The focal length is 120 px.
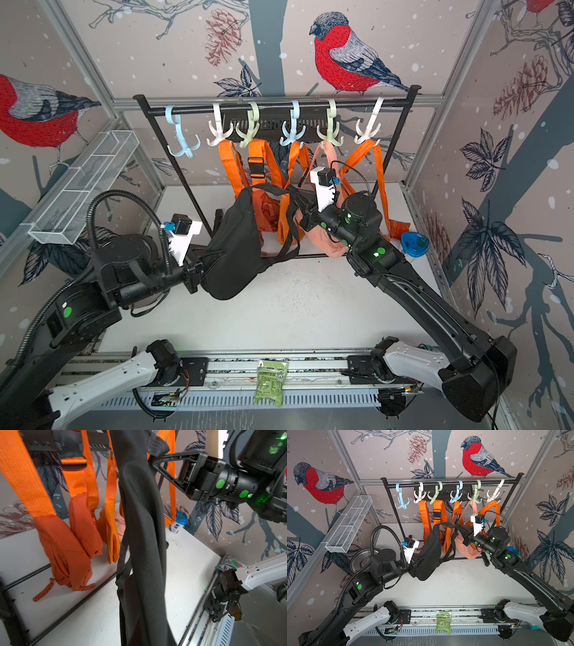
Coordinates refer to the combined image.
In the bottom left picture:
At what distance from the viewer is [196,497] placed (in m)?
0.204

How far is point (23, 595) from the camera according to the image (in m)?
0.402

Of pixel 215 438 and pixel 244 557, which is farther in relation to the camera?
pixel 244 557

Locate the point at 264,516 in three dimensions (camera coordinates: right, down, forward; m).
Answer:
(0.244, -0.040, 0.229)

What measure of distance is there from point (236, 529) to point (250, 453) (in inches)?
21.51

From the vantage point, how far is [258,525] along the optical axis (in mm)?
548

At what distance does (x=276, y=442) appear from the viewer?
0.168 meters

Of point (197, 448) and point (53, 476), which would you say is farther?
point (197, 448)

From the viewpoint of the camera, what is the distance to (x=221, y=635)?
43.2 cm

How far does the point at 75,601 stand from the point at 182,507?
2.430 feet

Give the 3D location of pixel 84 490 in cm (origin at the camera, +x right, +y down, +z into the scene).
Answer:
(-11.8, -9.0, 24.9)

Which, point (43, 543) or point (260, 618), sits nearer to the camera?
point (43, 543)

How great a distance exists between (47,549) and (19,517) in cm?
45.7

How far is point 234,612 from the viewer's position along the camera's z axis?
1.616ft

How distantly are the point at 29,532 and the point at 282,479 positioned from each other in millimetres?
822

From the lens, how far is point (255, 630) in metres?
0.462

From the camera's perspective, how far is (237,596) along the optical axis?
428 mm
